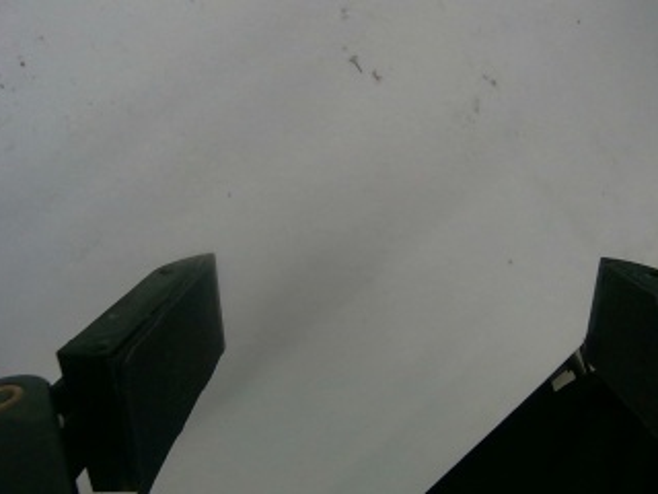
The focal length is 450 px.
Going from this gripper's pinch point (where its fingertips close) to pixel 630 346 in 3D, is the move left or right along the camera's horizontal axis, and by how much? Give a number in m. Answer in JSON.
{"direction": "right", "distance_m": 0.037}

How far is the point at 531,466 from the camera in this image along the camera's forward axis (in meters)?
0.288

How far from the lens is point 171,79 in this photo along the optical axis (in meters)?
0.175

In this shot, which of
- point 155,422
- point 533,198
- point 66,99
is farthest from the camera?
point 533,198

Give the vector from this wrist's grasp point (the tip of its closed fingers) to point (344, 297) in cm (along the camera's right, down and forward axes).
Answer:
(-1.0, 1.3, 7.3)

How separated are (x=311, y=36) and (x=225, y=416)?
15.7 cm

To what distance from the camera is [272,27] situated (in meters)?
0.180

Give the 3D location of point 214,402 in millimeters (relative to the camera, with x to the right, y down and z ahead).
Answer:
(-45, 62, 180)

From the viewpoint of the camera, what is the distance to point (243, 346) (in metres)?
0.181

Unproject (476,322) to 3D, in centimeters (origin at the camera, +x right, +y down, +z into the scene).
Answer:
(6.5, 3.3, 19.3)

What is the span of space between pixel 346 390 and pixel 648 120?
18.9 cm

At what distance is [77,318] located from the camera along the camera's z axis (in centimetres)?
17.3

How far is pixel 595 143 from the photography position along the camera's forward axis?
0.199 meters

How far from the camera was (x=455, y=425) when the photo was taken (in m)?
0.193

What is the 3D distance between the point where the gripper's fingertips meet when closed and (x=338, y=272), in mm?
74

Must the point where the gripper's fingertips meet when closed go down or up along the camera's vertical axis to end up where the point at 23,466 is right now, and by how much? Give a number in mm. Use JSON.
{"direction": "down", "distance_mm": 17}

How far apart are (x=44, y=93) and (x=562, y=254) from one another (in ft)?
0.728

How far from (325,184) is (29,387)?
0.133m

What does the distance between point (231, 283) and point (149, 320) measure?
10.7 centimetres

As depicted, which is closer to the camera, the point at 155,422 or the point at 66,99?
the point at 155,422

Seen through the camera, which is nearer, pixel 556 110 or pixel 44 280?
pixel 44 280

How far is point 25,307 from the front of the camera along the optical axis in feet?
0.561

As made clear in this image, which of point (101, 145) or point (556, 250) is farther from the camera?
point (556, 250)

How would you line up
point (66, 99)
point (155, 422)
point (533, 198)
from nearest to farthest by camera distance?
point (155, 422) → point (66, 99) → point (533, 198)

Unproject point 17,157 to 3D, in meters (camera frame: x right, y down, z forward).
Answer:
(-0.113, -0.033, 0.170)

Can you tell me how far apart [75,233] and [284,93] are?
9.6 centimetres

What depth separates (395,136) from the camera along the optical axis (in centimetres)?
18.7
